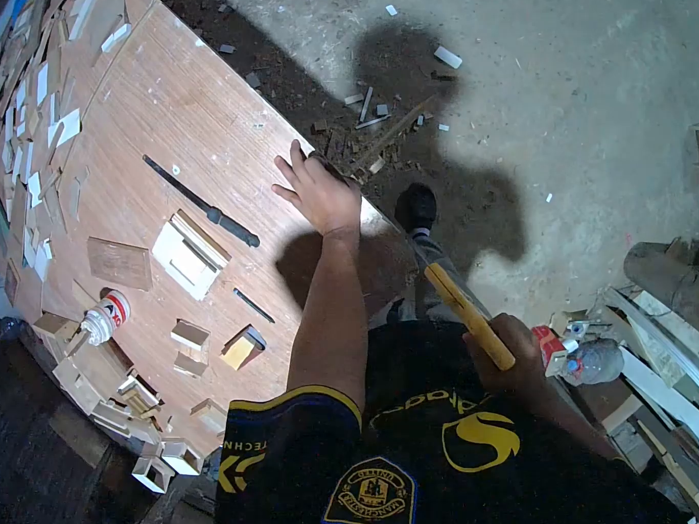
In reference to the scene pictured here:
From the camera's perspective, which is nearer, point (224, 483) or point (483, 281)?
point (224, 483)

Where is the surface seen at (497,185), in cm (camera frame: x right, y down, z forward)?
(63.1, -33.7, 122.4)

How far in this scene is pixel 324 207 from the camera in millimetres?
473

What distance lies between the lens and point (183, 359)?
0.645m

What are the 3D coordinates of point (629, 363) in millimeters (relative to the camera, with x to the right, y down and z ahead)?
(1759, 675, 1340)

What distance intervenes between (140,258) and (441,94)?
3.779ft

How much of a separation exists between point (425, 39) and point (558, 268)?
1.280 m

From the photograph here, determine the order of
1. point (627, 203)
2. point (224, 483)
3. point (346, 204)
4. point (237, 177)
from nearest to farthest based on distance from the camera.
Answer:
1. point (224, 483)
2. point (346, 204)
3. point (237, 177)
4. point (627, 203)

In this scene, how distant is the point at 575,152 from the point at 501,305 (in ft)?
2.822

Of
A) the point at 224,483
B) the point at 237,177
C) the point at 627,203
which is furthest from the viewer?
the point at 627,203

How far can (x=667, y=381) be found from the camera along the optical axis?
1092mm

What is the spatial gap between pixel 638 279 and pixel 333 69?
2.049 meters

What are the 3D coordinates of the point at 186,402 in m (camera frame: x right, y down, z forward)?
(-0.481, 0.386, 0.743)

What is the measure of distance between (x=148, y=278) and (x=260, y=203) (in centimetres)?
33.1

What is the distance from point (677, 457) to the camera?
2.555 ft

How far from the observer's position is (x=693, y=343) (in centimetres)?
102.5

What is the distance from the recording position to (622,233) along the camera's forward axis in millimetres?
1276

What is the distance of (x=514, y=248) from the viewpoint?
133.1cm

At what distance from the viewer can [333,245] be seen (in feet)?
1.443

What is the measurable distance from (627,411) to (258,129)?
8.161ft

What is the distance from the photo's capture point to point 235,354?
635 millimetres

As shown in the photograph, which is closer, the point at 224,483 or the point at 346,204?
the point at 224,483
